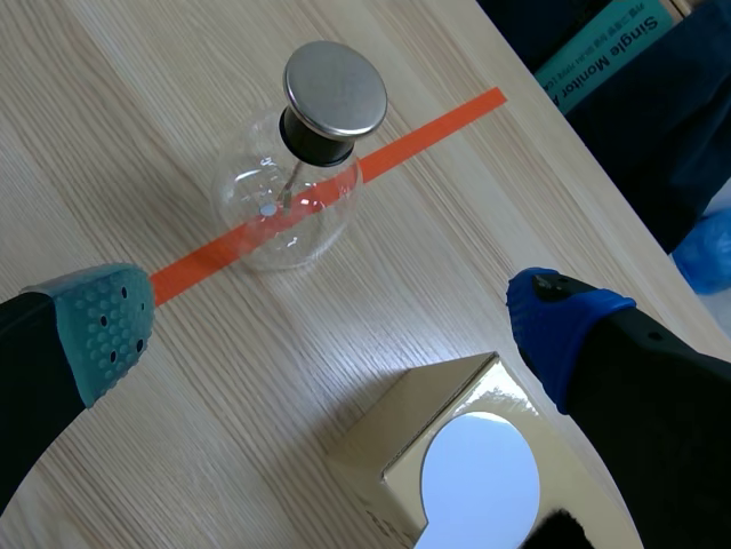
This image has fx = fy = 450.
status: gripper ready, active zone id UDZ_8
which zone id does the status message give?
UDZ_8
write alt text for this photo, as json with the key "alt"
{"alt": "a glass vessel with a silver lid on a light wood table, seen between two gripper fingertips, with a gold box nearby"}
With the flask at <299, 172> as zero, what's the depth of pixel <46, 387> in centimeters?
-15.7 centimeters.
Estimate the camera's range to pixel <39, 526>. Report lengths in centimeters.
23.7 centimeters.
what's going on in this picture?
a clear round glass container with a metal-topped lid sits on a wooden table over an orange stripe, with two rubber-tipped gripper fingers on either side and a shiny gold box near the bottom.
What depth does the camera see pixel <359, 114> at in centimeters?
20.4 centimeters.
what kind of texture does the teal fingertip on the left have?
raised bumps with a few dark holes
